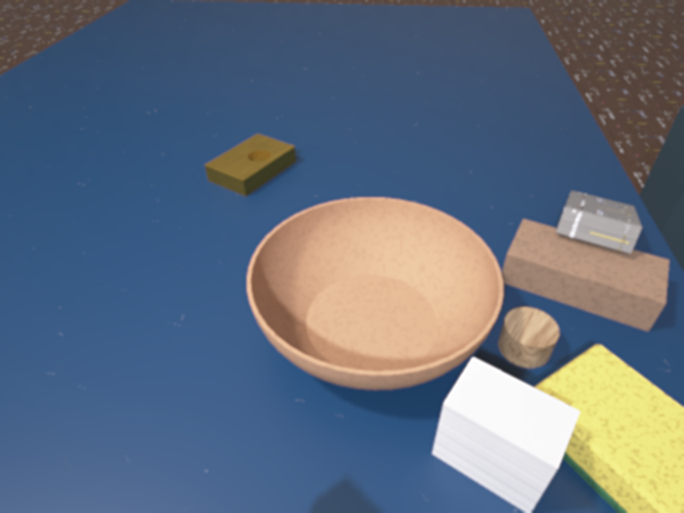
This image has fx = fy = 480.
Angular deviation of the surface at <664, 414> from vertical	90 deg
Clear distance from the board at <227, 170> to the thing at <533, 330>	27.2 centimetres
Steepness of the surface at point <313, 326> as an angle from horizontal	2 deg
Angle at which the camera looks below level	41 deg
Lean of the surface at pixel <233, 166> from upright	90 deg
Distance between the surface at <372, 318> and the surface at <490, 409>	12.7 centimetres
